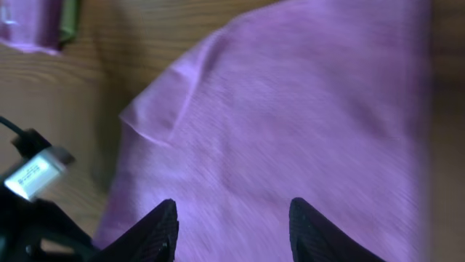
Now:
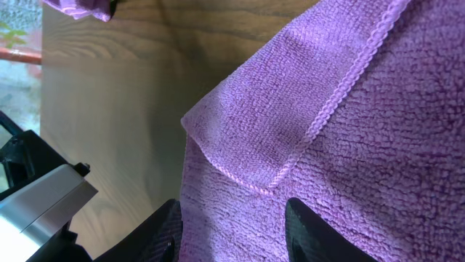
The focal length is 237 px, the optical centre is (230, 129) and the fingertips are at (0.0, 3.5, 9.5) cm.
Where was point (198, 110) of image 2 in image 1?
[130, 109]
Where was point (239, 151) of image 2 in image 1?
[153, 124]
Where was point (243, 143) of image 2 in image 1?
[155, 121]
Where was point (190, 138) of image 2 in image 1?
[126, 124]
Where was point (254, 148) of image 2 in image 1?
[160, 122]
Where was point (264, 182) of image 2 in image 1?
[166, 138]
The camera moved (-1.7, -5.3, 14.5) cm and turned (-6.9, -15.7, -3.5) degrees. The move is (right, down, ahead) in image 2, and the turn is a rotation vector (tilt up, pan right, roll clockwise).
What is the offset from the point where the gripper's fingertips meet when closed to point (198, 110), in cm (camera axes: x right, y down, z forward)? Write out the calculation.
Same point in image 1: (130, 109)
Lens distortion: small
Corrected for the turn = (130, 109) rotated by (6.9, 15.7, 3.5) degrees = (201, 78)
Disparity in y = 78 - 110 = -32 px
Pixels from centre = 78 - 129 = -51 px
Depth = (focal length * move down - pixels from centre * move ahead) / disparity = (237 * (-5.3) - (-51) * 14.5) / (-32) = (-1256.1 - (-739.5)) / (-32) = -516.6 / (-32) = 16.1 cm
Right of the camera = (x - centre x) * depth / focal length = (198 - 230) * 16.1 / 237 = -2.2 cm
Down from the camera = (y - centre y) * depth / focal length = (110 - 129) * 16.1 / 237 = -1.3 cm
Offset = (right, down, depth) - fingertips = (-2.2, -1.3, 16.1) - (0.0, 3.5, 9.5) = (-2.2, -4.8, 6.6) cm
Would the fingertips close on that exact spot? no
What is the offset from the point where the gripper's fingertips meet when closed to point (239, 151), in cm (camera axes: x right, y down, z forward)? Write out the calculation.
Same point in image 1: (153, 124)
Lens distortion: small
Corrected for the turn = (153, 124) rotated by (6.9, 15.7, 3.5) degrees = (221, 93)
Disparity in y = 93 - 151 = -58 px
Pixels from centre = 93 - 129 = -36 px
Depth = (focal length * move down - pixels from centre * move ahead) / disparity = (237 * (-5.3) - (-36) * 14.5) / (-58) = (-1256.1 - (-522)) / (-58) = -734.1 / (-58) = 12.7 cm
Right of the camera = (x - centre x) * depth / focal length = (239 - 230) * 12.7 / 237 = 0.5 cm
Down from the camera = (y - centre y) * depth / focal length = (151 - 129) * 12.7 / 237 = 1.2 cm
Offset = (right, down, depth) - fingertips = (0.5, 1.2, 12.7) - (0.0, 3.5, 9.5) = (0.5, -2.3, 3.2) cm
Would the fingertips close on that exact spot? no
